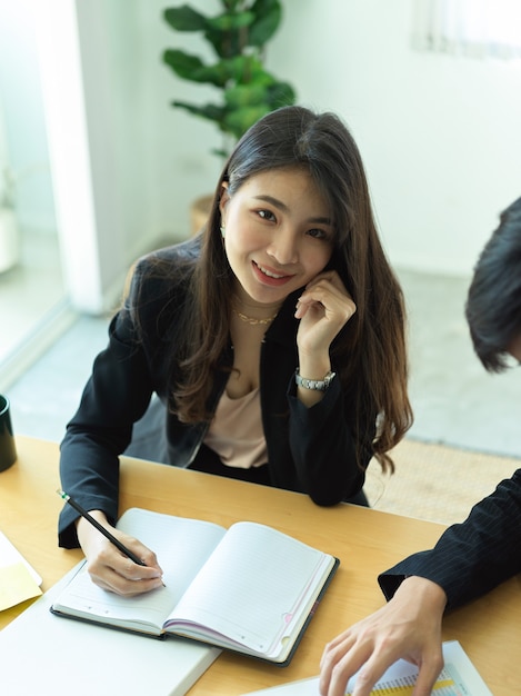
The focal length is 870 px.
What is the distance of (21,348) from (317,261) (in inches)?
75.6

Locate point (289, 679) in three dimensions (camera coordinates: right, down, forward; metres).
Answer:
(0.04, 0.40, 1.06)

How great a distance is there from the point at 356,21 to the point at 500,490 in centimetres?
253

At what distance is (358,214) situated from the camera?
4.40 ft

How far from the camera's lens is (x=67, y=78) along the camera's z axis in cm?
285

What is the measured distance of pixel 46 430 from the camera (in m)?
2.71

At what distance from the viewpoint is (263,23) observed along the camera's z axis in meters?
3.13

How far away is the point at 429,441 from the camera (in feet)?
8.96

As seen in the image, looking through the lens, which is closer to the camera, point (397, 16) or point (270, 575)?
point (270, 575)

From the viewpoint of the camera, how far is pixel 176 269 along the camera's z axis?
154 centimetres

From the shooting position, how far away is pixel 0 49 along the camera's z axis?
2775 millimetres

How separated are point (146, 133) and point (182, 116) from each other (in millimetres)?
182

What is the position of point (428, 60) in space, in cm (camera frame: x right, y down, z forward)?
(64, -110, 334)

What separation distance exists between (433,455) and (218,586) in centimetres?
165

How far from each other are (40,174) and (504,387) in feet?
5.93

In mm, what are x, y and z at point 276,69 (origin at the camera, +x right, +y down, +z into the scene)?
(63, -1122, 3510)

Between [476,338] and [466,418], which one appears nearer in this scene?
[476,338]

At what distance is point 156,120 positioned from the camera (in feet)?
12.1

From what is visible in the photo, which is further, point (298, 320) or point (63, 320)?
point (63, 320)

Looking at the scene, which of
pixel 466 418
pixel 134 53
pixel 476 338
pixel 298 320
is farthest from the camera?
pixel 134 53

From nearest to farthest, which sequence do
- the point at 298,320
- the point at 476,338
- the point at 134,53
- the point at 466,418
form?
1. the point at 476,338
2. the point at 298,320
3. the point at 466,418
4. the point at 134,53

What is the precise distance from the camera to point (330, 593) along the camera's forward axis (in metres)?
1.19

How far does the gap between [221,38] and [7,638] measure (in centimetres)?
253
